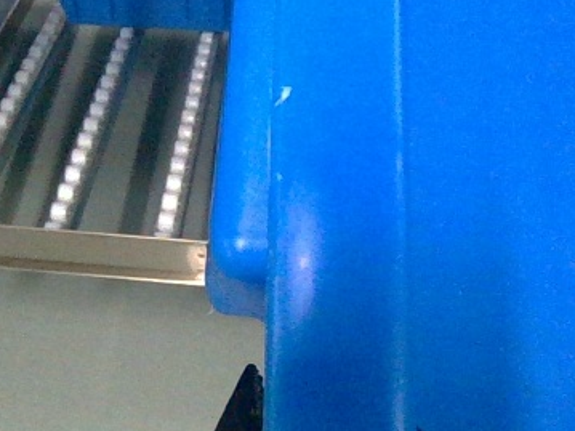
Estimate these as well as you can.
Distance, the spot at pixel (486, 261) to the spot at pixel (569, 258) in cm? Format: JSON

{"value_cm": 3.0}

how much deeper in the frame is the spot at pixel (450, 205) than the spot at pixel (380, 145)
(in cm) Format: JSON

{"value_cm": 16.4}

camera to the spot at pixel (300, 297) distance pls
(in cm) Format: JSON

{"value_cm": 7.0}

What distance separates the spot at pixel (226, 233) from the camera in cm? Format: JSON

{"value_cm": 7.5}

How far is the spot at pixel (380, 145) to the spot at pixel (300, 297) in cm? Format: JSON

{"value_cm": 1.9}

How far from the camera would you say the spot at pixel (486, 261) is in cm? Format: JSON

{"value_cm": 23.0}

